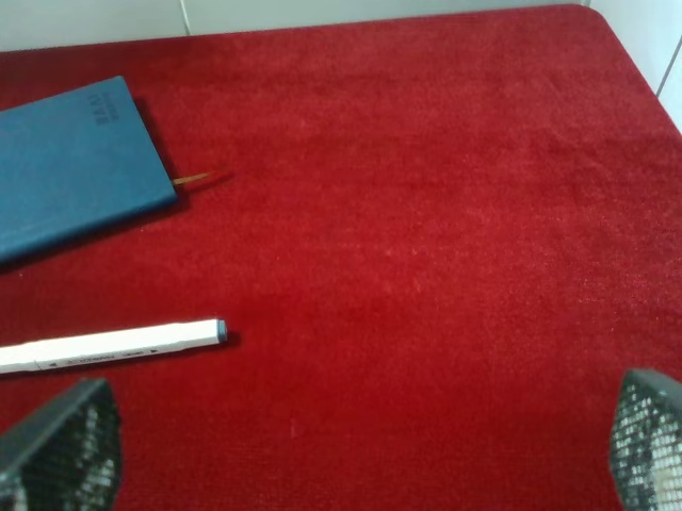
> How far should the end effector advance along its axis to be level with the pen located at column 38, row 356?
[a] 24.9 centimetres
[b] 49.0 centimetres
[a]
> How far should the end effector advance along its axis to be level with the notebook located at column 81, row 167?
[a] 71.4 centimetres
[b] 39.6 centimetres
[b]
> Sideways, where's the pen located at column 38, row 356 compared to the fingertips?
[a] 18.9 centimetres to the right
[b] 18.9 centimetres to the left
[b]
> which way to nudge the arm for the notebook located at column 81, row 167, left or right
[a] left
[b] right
[a]
